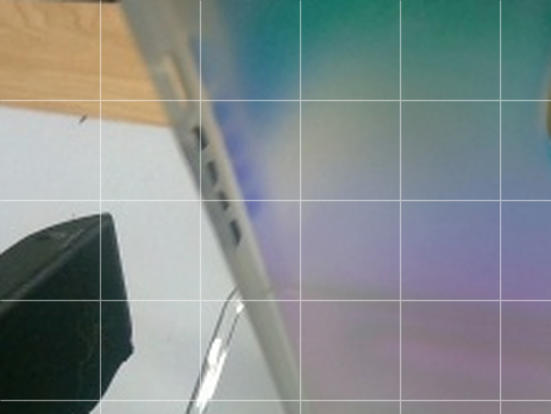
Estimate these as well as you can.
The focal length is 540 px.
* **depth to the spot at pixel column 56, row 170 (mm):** 266
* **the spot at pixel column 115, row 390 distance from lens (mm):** 197
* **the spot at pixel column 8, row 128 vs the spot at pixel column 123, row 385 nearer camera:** spot at pixel column 123, row 385
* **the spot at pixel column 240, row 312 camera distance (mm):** 197
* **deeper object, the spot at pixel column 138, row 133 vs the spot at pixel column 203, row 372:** spot at pixel column 138, row 133
